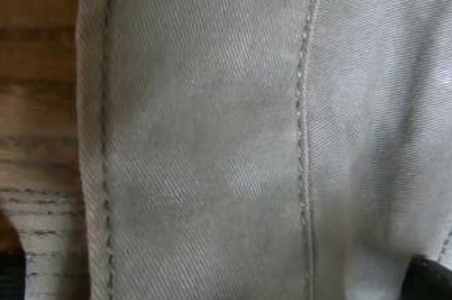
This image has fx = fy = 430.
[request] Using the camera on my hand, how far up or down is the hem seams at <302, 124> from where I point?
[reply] Up 3.2 centimeters
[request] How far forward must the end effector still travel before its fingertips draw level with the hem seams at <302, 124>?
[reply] Approx. 1.1 centimeters
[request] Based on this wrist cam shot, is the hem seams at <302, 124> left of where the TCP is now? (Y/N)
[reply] N
